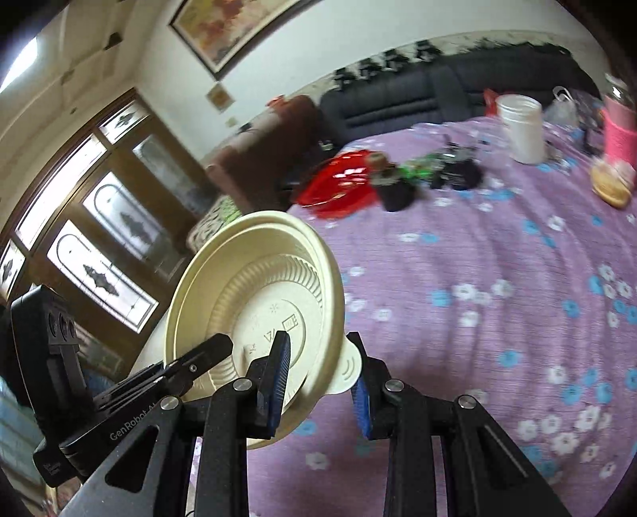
Seen from the camera, the spot at column 520, row 330 lies at a depth of 6.7 inches.
Depth comparison of the purple tablecloth seen at column 478, row 278 and the spot at column 205, row 95: the farther is the spot at column 205, row 95.
The spot at column 189, row 285 has a depth from the camera of 7.0 inches.
From the viewpoint of this photo, the spot at column 135, row 286 is 94.7 inches away.
